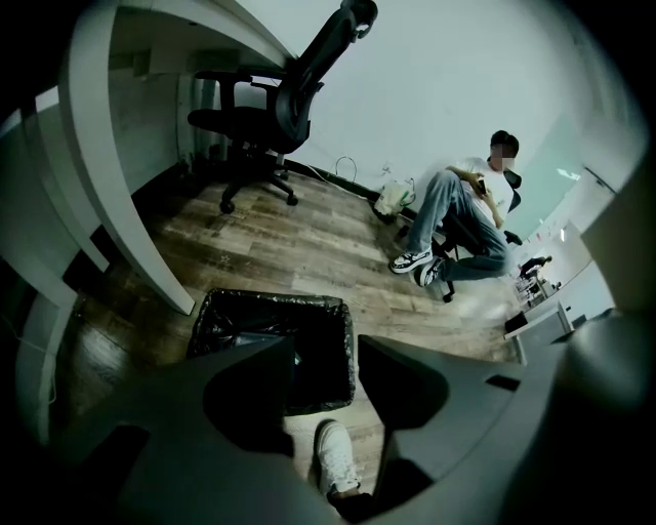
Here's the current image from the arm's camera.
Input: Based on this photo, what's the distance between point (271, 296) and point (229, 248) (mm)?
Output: 488 mm
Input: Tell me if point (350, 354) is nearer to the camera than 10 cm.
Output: no
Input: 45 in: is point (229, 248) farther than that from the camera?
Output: no
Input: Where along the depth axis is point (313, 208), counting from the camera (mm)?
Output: 1006 mm
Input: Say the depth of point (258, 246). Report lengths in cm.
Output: 67.4 cm
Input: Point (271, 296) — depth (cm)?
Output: 26.7 cm
